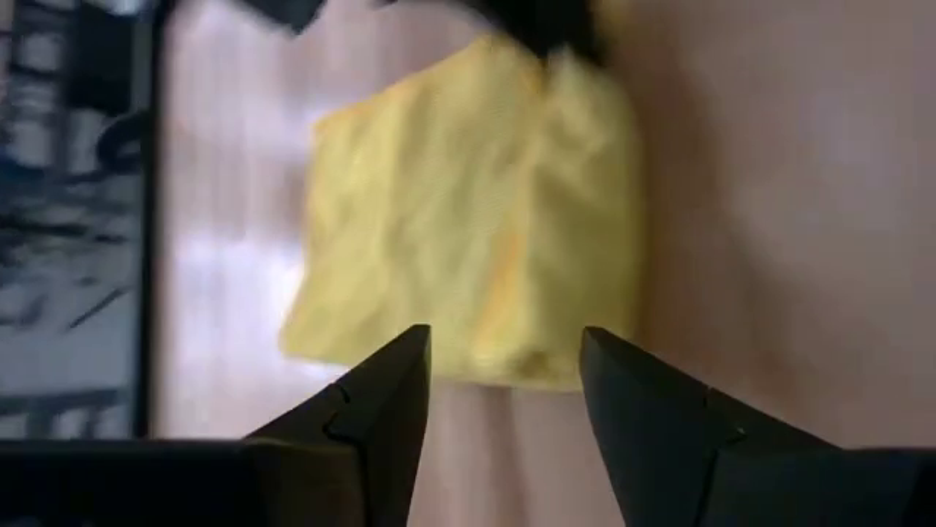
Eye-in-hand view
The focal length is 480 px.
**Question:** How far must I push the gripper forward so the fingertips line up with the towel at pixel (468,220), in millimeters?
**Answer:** 84 millimeters

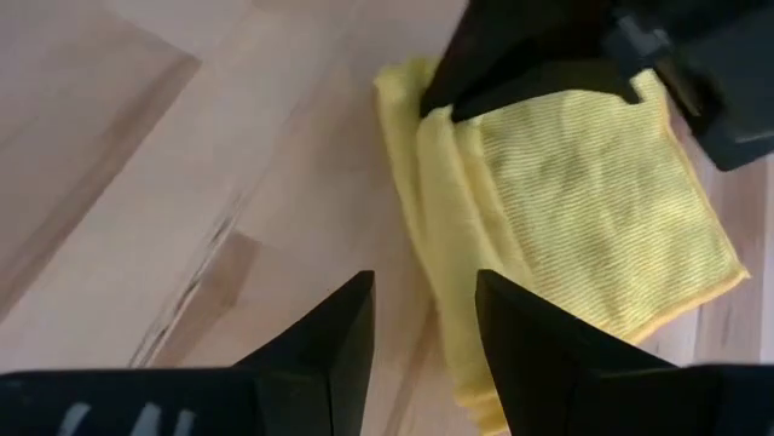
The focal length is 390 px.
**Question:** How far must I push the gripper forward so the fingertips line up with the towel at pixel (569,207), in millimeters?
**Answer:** 77 millimeters

